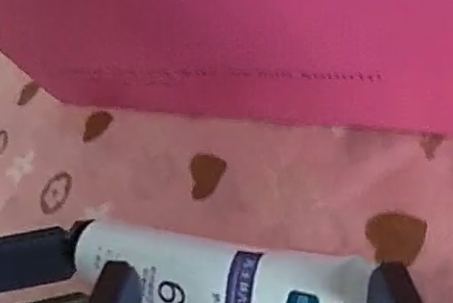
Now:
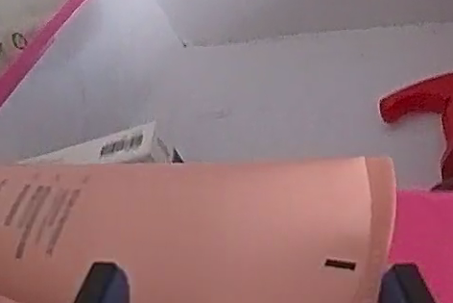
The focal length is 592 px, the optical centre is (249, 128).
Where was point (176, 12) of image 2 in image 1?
out of view
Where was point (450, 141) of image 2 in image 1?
out of view
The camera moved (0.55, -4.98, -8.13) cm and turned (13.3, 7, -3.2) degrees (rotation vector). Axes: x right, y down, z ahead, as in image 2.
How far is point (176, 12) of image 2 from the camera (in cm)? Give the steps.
Match in image 1: out of view, so can't triangulate
Depth by eye: about 47.6 cm
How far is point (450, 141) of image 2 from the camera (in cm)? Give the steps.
Match in image 1: out of view, so can't triangulate
Depth by eye: about 27.7 cm
